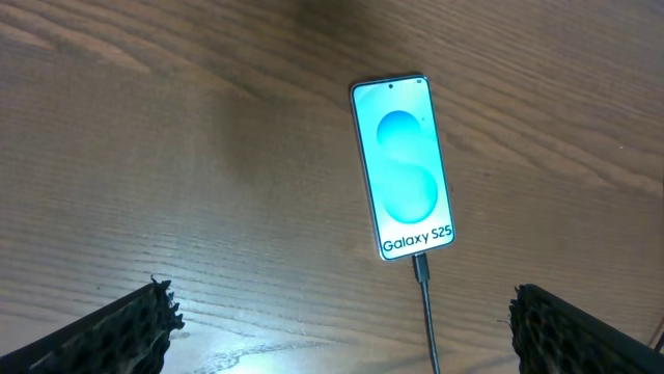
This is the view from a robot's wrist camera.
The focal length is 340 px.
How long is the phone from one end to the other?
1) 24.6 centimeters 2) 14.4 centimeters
2
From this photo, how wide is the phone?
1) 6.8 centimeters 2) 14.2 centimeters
1
